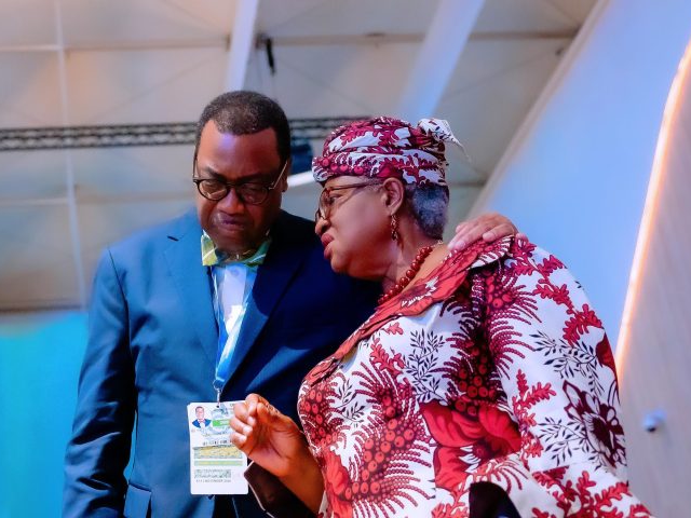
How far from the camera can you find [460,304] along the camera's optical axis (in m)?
1.57

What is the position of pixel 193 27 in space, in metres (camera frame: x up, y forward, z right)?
(1.37, 6.38, -0.90)

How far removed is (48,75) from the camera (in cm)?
661

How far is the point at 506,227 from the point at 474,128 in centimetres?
546

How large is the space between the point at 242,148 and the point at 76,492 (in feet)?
2.36

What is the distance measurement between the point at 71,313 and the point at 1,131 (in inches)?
83.1

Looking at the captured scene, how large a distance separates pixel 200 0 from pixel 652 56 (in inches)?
110

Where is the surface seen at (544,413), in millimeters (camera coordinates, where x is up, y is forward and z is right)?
(-202, 1405, 260)

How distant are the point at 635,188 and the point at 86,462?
10.1 ft

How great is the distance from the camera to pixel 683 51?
4165 mm

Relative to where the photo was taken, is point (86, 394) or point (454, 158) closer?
point (86, 394)

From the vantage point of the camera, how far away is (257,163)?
6.78ft

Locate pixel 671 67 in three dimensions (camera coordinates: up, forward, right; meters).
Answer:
(0.76, 4.28, 1.29)

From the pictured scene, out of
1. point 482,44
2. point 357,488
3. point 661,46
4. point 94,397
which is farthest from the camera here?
point 482,44

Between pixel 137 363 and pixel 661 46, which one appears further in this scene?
pixel 661 46

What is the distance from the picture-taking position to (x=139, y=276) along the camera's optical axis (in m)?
2.13

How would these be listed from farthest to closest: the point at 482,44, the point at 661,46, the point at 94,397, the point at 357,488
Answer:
1. the point at 482,44
2. the point at 661,46
3. the point at 94,397
4. the point at 357,488

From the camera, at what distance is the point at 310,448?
176 centimetres

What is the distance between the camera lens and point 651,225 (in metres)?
4.33

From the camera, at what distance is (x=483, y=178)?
7.66 metres

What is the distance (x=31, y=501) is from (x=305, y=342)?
3548 mm

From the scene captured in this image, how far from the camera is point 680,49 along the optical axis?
13.8 ft

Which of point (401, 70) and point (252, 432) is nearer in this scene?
point (252, 432)
